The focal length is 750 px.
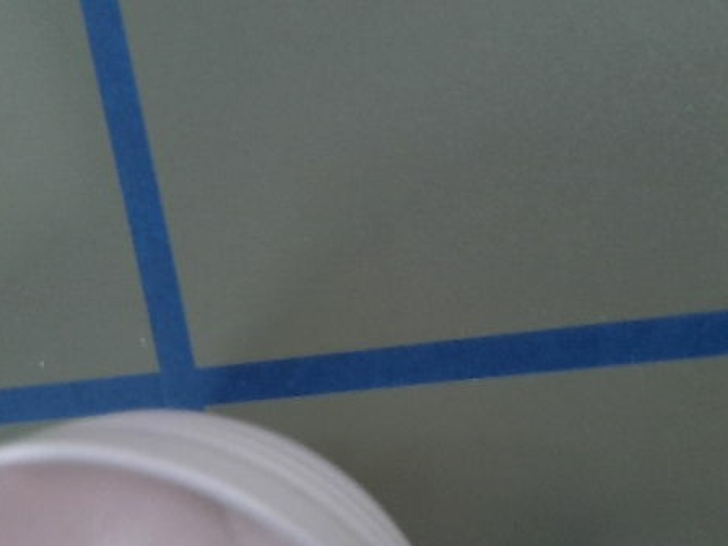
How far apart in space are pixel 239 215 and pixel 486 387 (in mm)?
71

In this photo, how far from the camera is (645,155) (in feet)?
0.53

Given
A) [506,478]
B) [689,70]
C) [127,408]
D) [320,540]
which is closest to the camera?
[320,540]

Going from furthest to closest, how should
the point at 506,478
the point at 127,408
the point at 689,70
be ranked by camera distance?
the point at 127,408, the point at 506,478, the point at 689,70

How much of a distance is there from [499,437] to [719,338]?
0.05 m

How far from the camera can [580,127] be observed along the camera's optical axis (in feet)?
0.53

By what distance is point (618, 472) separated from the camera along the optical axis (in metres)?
0.17

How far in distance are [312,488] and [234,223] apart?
0.07 meters

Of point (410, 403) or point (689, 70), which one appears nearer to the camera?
point (689, 70)

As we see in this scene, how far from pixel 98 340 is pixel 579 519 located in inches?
5.02

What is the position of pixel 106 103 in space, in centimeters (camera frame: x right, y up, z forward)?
(-6.3, 4.1, 18.5)

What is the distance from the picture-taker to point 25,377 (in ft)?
0.66

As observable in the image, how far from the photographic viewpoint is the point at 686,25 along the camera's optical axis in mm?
155

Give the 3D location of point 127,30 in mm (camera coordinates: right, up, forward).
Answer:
(-56, 58, 180)

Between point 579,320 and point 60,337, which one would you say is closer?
point 579,320

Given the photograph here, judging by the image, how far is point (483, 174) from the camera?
0.17 m

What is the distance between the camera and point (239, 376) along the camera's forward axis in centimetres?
19.0

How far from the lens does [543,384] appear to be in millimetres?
173

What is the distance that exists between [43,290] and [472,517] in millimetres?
123

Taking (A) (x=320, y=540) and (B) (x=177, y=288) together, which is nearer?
(A) (x=320, y=540)

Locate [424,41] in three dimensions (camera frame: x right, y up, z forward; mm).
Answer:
(13, 50, 164)

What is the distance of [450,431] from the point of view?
0.587ft

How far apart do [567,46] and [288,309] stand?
0.09 meters
